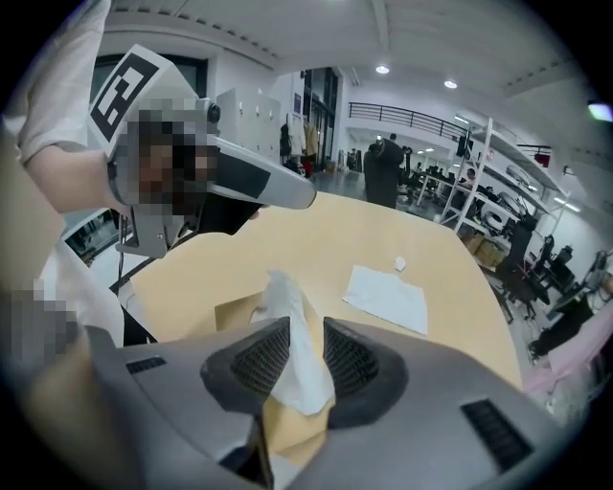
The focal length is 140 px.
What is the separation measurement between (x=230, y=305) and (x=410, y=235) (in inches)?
25.03

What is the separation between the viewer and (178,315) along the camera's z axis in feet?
0.692

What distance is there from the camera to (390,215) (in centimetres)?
65.9

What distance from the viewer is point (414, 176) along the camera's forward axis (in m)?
2.796

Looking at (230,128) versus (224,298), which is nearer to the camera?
(224,298)

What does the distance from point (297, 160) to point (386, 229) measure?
2983mm

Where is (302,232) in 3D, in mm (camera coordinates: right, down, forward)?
(-11, -54, 477)

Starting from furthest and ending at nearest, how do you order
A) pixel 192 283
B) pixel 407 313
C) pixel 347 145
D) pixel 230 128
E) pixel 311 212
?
pixel 347 145, pixel 230 128, pixel 311 212, pixel 192 283, pixel 407 313

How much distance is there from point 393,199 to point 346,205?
0.647 m

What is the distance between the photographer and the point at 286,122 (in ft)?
7.332

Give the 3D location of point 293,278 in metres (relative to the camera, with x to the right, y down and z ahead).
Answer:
(-0.026, 0.066, 0.309)

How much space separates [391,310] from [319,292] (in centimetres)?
14.7

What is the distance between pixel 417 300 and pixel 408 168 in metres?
3.835

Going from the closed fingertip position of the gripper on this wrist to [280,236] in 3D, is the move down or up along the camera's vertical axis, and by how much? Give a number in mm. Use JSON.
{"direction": "up", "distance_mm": 89}

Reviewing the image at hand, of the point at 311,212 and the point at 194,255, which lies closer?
the point at 194,255

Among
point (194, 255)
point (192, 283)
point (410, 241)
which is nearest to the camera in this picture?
point (192, 283)

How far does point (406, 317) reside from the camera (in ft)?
0.758

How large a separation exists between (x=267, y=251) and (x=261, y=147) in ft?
6.642

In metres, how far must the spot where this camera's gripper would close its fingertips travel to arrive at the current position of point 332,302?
0.174

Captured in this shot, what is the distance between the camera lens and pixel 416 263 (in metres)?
0.365

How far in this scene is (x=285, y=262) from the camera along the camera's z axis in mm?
352

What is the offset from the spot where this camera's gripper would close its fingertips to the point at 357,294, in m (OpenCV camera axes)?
(0.113, 0.041, 0.173)

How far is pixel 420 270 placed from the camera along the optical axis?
34.1 centimetres

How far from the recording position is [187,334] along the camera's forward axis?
186 millimetres

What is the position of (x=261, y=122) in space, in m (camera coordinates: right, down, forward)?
(-0.593, -1.675, 1.531)

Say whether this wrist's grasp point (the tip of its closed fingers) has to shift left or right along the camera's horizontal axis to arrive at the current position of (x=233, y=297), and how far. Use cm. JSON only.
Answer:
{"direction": "left", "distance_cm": 13.6}
